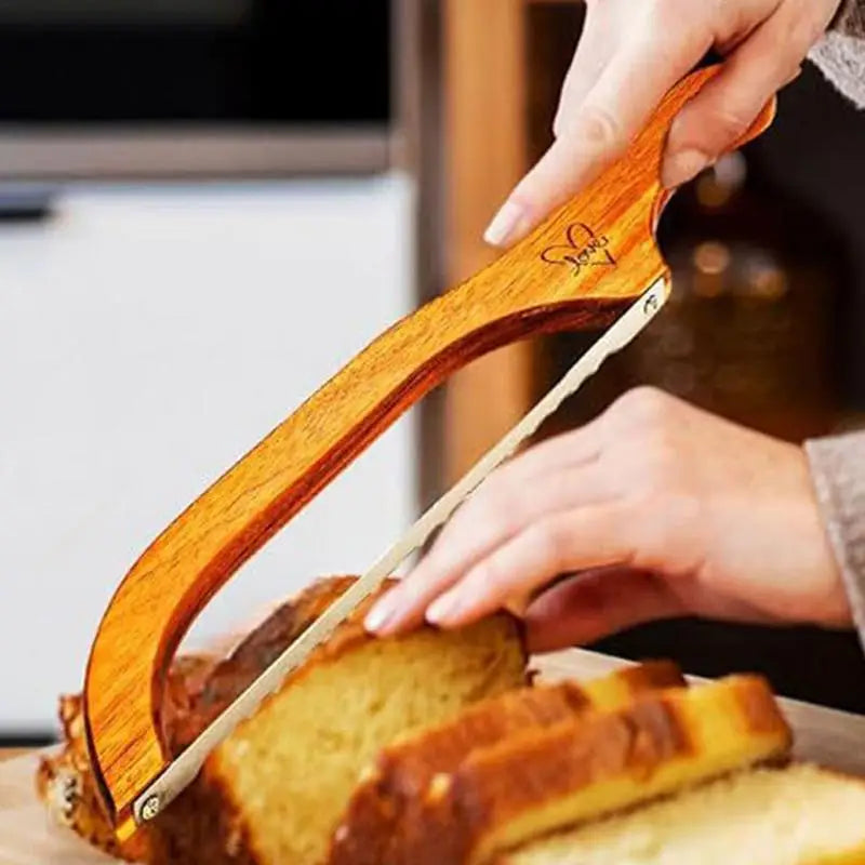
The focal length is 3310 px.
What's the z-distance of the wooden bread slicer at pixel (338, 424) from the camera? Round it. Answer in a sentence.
The depth of the wooden bread slicer at pixel (338, 424) is 115 cm.
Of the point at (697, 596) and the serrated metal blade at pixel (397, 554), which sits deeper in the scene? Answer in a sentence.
Comparing how far the point at (697, 596) and the serrated metal blade at pixel (397, 554) are from the camera, the farther is the point at (697, 596).
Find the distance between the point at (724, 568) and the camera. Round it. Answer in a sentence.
The distance between the camera and the point at (724, 568) comes out to 135 cm.
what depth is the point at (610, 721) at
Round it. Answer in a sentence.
The point at (610, 721) has a depth from the camera of 115 cm.
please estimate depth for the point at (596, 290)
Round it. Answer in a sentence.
The point at (596, 290) has a depth from the camera of 116 cm.
